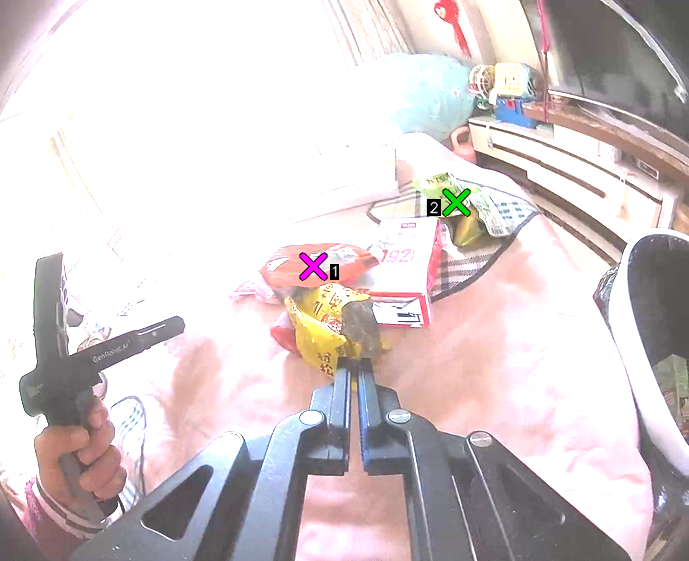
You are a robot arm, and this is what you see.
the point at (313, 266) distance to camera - 0.159 m.
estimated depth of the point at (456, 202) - 0.206 m.
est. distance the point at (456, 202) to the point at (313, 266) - 0.138 m.
